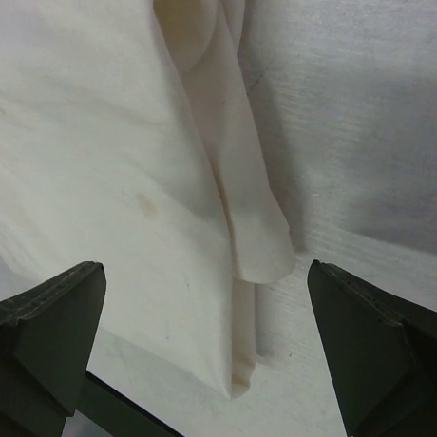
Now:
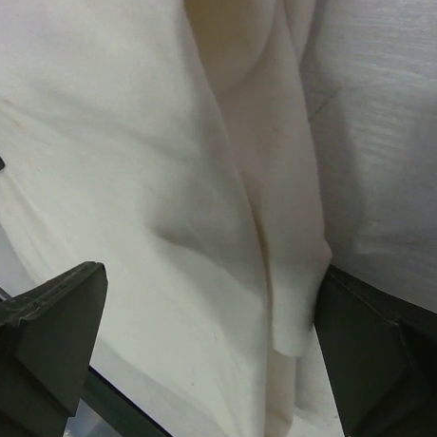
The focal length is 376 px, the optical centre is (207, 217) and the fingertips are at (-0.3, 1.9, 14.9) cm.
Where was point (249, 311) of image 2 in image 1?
[215, 250]
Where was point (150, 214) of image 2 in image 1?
[126, 182]
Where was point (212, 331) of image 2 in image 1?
[184, 279]
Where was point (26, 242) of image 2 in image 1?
[1, 231]
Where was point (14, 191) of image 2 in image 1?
out of view
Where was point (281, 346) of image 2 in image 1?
[245, 274]
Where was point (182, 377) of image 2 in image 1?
[158, 333]
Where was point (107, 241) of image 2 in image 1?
[87, 216]
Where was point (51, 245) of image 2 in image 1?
[30, 231]
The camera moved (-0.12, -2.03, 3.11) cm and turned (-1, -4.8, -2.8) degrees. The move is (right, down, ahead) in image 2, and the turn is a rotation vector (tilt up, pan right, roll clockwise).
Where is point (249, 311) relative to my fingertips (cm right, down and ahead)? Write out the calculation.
In image 1: (215, 250)
Lens distortion: small
Corrected for the turn = (215, 250) rotated by (1, 4.8, 2.8) degrees = (245, 245)
Parallax in y = 245 − 311 = -66 px
Pixels from centre = 245 − 217 = 28 px
Depth = (focal length × move down − pixels from centre × move ahead) / parallax = (376 × (-2.03) − 28 × 3.11) / (-66) = (-763.28 − 87.08) / (-66) = -850.36 / (-66) = 12.9 cm
Right of the camera = (x − centre x) × depth / focal length = (249 − 207) × 12.9 / 376 = 1.4 cm
Down from the camera = (y − centre y) × depth / focal length = (311 − 217) × 12.9 / 376 = 3.2 cm
Offset = (right, down, depth) − fingertips = (1.4, 3.2, 12.9) − (-0.3, 1.9, 14.9) = (1.7, 1.3, -2.0) cm
Would the fingertips close on that exact spot? yes
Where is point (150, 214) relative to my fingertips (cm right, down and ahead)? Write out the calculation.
In image 1: (126, 182)
Lens distortion: small
Corrected for the turn = (126, 182) rotated by (1, 4.8, 2.8) degrees = (160, 173)
Parallax in y = 173 − 214 = -41 px
Pixels from centre = 173 − 217 = -44 px
Depth = (focal length × move down − pixels from centre × move ahead) / parallax = (376 × (-2.03) − (-44) × 3.11) / (-41) = (-763.28 − (-136.84)) / (-41) = -626.44 / (-41) = 15.3 cm
Right of the camera = (x − centre x) × depth / focal length = (150 − 207) × 15.3 / 376 = -2.3 cm
Down from the camera = (y − centre y) × depth / focal length = (214 − 217) × 15.3 / 376 = -0.1 cm
Offset = (right, down, depth) − fingertips = (-2.3, -0.1, 15.3) − (-0.3, 1.9, 14.9) = (-2.0, -2.0, 0.4) cm
Would the fingertips close on that exact spot? no
